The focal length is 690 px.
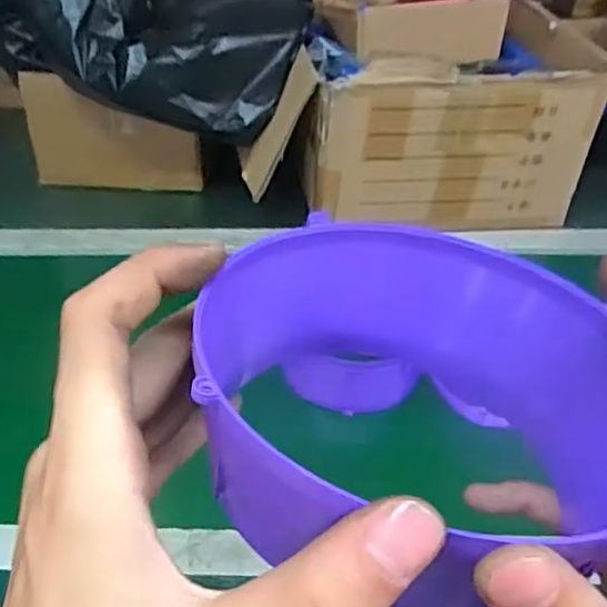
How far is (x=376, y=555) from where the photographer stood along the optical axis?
130 mm

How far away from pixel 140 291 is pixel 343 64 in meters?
0.616

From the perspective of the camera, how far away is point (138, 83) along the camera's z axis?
0.735 m

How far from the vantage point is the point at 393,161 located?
2.593 feet

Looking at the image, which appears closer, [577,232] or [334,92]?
[334,92]

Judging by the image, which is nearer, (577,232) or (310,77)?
(310,77)

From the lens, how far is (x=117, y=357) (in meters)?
0.167

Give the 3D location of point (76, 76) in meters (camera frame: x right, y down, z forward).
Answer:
(-0.240, -0.231, 0.737)

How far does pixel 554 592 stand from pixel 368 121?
2.189 feet

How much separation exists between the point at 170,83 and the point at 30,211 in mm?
281

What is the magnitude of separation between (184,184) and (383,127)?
0.275m

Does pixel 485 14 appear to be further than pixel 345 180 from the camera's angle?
Yes

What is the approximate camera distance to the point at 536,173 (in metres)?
0.824

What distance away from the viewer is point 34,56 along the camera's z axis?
813 millimetres

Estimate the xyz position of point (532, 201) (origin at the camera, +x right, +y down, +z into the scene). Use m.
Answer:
(0.248, -0.106, 0.840)

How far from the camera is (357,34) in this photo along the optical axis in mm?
874

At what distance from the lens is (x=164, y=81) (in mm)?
741

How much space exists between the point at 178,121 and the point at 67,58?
0.127 metres

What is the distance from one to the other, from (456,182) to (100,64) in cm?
39.7

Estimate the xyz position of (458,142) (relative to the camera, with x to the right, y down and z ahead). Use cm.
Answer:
(15.5, -16.0, 78.3)

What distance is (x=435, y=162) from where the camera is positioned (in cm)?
78.9
